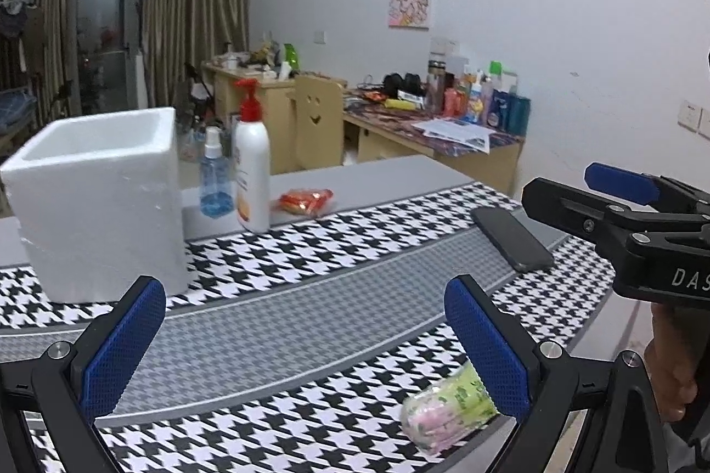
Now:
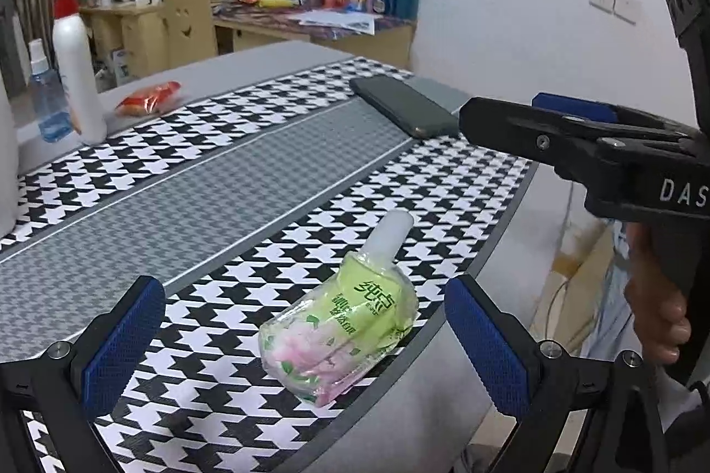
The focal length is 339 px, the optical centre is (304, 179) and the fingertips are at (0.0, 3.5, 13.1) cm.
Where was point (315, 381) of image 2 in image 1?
[432, 438]
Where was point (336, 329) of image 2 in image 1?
[456, 406]
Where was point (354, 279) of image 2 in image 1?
[471, 377]
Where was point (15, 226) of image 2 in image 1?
[186, 289]
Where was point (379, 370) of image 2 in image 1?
[470, 437]
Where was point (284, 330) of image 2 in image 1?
[424, 404]
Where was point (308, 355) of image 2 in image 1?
[434, 421]
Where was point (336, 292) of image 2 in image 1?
[458, 384]
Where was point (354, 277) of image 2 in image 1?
[471, 377]
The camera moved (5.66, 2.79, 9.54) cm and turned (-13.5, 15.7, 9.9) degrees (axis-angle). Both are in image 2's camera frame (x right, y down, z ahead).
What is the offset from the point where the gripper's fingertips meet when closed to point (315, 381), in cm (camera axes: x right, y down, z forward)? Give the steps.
Match in image 1: (432, 438)
Lens distortion: too large to triangulate
Estimated depth: about 13.6 cm
Right of the camera: about 0.5 cm
Down from the camera: about 9.3 cm
Offset = (right, down, depth) - fingertips = (0.5, 9.3, 13.6) - (0.0, 3.5, 13.1) = (0.5, 5.8, 0.5) cm
Would the fingertips close on that exact spot? no
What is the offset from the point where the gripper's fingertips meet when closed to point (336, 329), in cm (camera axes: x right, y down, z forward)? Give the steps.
Match in image 1: (456, 406)
Lens distortion: too large to triangulate
Estimated depth: about 13.9 cm
Right of the camera: about 1.4 cm
Down from the camera: about 6.6 cm
Offset = (right, down, depth) - fingertips = (1.4, 6.6, 13.9) - (0.0, 3.5, 13.1) = (1.4, 3.1, 0.8) cm
Would the fingertips close on that exact spot? no
